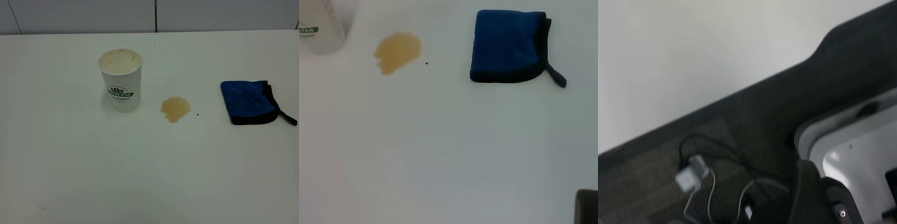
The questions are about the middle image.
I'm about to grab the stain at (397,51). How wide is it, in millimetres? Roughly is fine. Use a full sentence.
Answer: The span of the stain at (397,51) from edge to edge is 68 mm.
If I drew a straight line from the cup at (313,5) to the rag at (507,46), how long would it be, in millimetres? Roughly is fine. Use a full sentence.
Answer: A straight line from the cup at (313,5) to the rag at (507,46) would be 253 mm long.
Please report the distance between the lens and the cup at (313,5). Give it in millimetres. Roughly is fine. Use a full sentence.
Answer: From where the picture was taken, the cup at (313,5) is about 533 mm away.
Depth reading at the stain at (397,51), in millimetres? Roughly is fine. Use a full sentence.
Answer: The stain at (397,51) sits 609 mm from the camera.
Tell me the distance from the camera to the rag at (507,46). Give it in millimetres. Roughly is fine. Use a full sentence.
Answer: The camera is separated from the rag at (507,46) by 596 mm.
